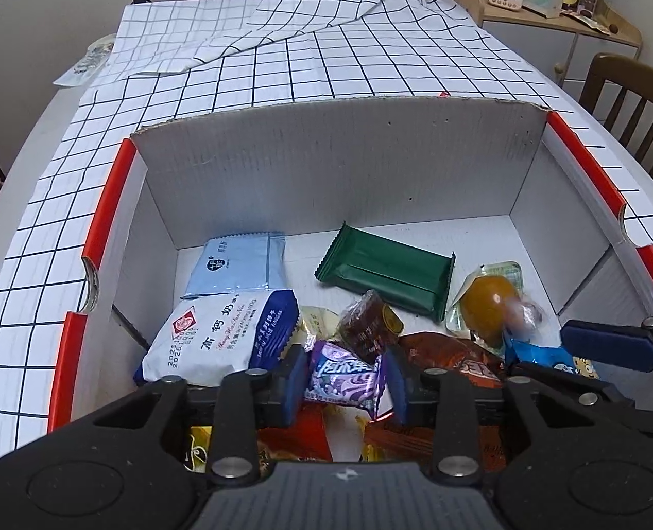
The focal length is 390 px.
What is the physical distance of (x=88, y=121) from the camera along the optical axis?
42.1 cm

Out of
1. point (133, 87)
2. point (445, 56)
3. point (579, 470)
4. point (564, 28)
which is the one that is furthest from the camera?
point (564, 28)

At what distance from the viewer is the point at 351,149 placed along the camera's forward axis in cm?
23.7

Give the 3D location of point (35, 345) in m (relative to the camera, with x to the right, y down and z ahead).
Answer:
(-0.230, 0.063, 0.235)

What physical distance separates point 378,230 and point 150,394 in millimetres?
225

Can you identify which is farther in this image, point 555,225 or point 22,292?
point 22,292

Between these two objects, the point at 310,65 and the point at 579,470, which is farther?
the point at 310,65

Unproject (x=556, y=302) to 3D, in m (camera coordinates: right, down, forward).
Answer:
(0.164, 0.028, 0.240)

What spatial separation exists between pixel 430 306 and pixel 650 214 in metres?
0.299

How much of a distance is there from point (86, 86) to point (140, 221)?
47.8 cm

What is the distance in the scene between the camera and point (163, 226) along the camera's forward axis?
0.258 metres

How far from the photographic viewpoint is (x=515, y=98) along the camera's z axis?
42.6 centimetres

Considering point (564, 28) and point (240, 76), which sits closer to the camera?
point (240, 76)

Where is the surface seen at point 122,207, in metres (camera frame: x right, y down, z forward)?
(-0.108, -0.030, 0.183)

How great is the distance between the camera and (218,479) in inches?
2.28

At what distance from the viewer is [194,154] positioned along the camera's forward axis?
8.75 inches

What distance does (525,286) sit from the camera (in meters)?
0.260

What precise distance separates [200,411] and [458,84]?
486 millimetres

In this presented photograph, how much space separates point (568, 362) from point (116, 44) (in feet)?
2.583

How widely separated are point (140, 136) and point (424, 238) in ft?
0.695

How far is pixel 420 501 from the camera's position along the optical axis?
0.051m

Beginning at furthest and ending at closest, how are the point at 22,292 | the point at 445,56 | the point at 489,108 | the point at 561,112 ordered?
1. the point at 445,56
2. the point at 561,112
3. the point at 22,292
4. the point at 489,108

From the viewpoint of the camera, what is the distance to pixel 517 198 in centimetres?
28.3
